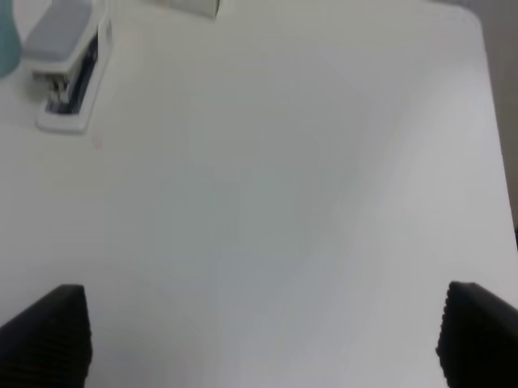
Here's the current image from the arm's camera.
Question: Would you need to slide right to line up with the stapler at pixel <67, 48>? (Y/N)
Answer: N.

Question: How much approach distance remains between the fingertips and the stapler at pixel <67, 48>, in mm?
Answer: 320 mm.

